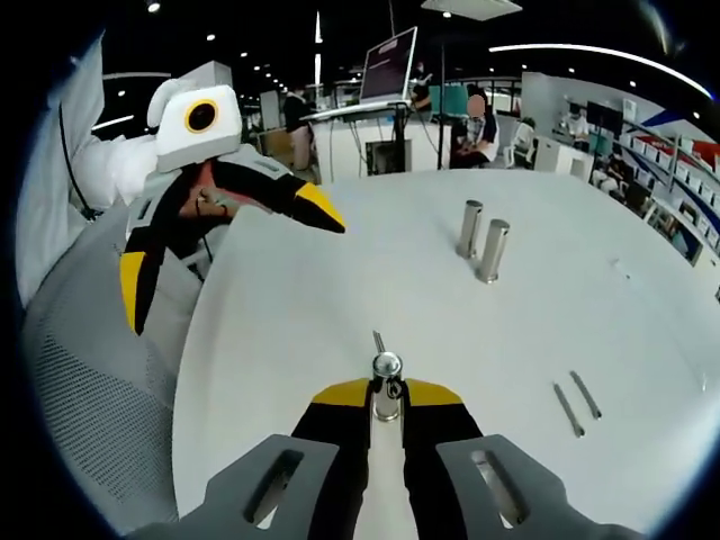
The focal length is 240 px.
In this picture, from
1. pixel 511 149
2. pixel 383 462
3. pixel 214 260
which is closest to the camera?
pixel 383 462

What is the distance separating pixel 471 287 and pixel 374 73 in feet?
2.716

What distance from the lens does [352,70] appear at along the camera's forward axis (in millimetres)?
3558

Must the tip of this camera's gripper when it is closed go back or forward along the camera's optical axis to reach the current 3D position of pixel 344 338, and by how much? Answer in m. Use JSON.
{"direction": "forward", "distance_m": 0.066}

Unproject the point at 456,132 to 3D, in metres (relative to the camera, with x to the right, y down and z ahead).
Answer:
(0.833, -1.461, 2.028)

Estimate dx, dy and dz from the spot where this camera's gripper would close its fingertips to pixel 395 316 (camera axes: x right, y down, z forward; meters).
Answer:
(0.014, -0.025, 0.082)

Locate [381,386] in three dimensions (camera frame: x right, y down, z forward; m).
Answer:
(0.004, 0.055, 0.109)

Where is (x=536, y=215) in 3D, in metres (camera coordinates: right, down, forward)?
(0.297, -0.109, 0.357)

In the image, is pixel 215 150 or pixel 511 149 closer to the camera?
pixel 215 150

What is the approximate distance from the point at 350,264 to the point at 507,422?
220 millimetres

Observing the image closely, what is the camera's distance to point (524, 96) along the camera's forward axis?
10.988 ft

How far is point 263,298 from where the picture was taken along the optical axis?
233 millimetres

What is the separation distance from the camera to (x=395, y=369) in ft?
0.349

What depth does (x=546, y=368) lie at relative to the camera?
148 millimetres

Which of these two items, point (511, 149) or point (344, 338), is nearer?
point (344, 338)

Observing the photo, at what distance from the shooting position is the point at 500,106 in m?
3.723

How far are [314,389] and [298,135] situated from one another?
364.4cm

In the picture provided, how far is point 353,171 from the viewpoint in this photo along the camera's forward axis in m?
1.933

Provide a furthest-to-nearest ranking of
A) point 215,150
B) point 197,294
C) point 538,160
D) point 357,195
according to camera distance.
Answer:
point 538,160 > point 357,195 > point 197,294 > point 215,150

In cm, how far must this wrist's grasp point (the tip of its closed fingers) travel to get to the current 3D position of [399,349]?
5.7

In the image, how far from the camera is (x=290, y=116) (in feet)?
8.916

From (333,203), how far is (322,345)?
29.8cm

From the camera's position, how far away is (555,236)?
0.985ft

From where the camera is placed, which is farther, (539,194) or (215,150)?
(539,194)

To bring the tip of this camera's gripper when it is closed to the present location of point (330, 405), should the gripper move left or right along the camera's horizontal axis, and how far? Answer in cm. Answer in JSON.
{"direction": "left", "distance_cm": 2.1}

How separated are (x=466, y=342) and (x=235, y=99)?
0.896ft

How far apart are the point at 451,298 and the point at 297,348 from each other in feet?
0.482
